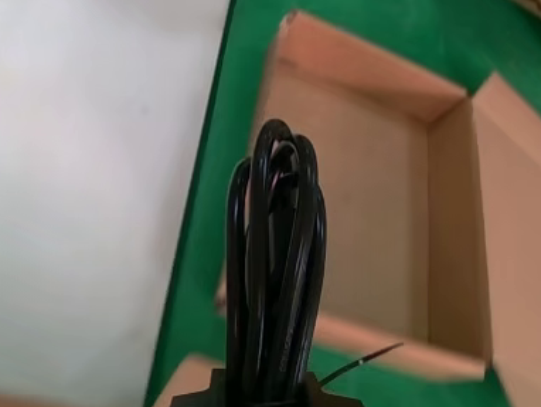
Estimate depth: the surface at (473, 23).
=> 67.1cm
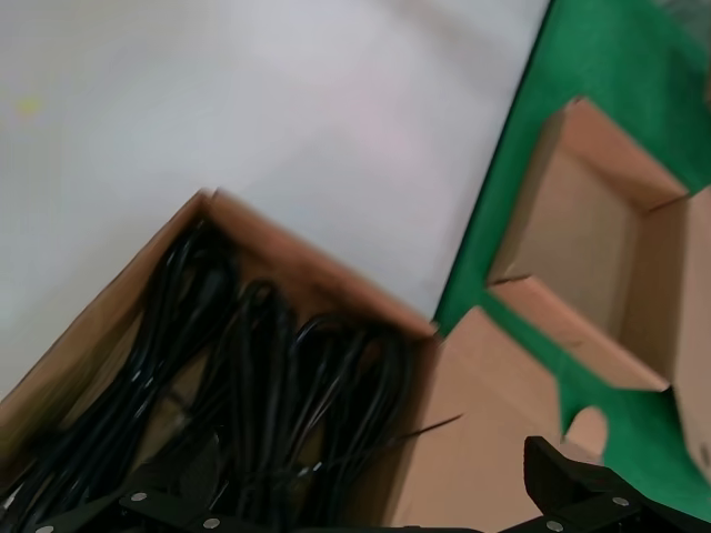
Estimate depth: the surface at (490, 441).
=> 32.6cm
